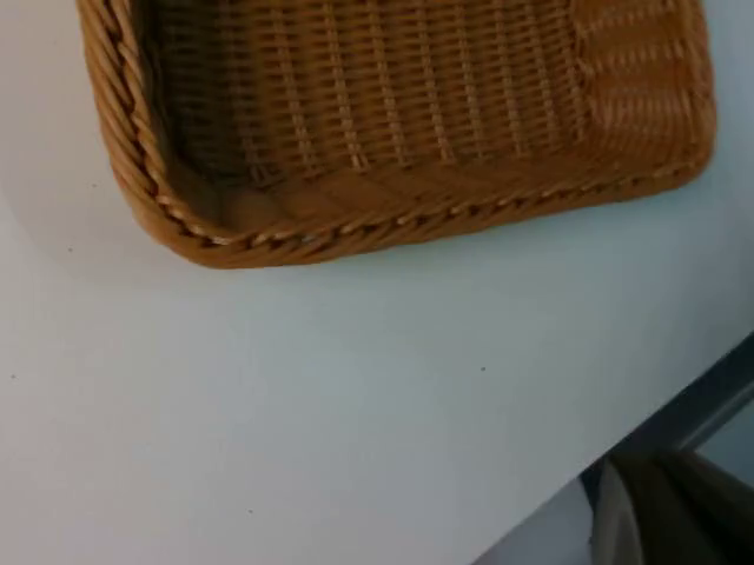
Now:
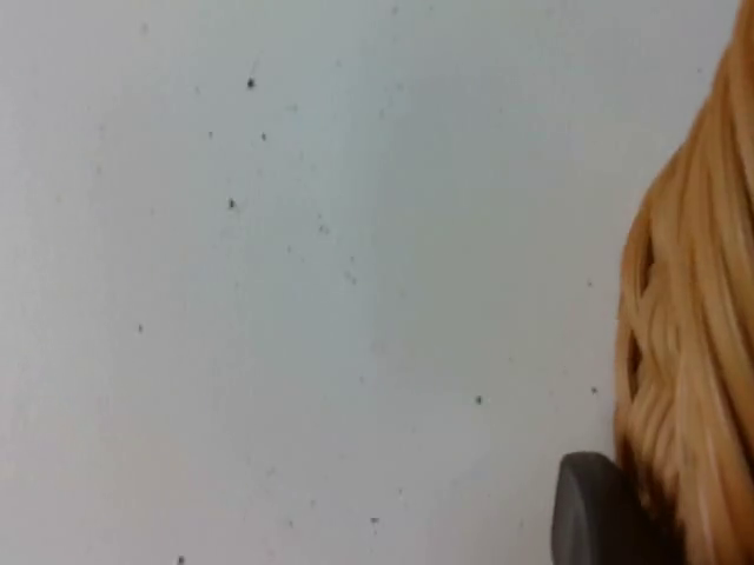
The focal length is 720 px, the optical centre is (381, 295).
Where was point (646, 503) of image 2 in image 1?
on the gripper
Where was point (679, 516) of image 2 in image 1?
on the gripper
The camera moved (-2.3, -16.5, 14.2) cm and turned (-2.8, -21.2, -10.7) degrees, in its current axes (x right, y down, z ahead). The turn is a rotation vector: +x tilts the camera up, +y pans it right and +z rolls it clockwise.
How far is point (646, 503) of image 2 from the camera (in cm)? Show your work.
In image 1: it moves with the camera, so can't triangulate
Depth by eye: about 11.0 cm
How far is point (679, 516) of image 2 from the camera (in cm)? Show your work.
In image 1: it moves with the camera, so can't triangulate
Depth by eye: about 10.2 cm
